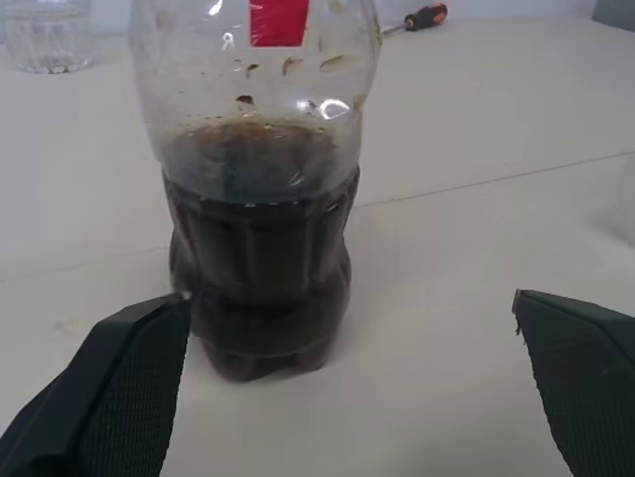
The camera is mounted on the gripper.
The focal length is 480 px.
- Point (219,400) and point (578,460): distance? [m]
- 0.093 m.
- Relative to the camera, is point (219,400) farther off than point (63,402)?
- Yes.
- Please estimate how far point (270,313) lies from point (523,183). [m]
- 0.185 m.
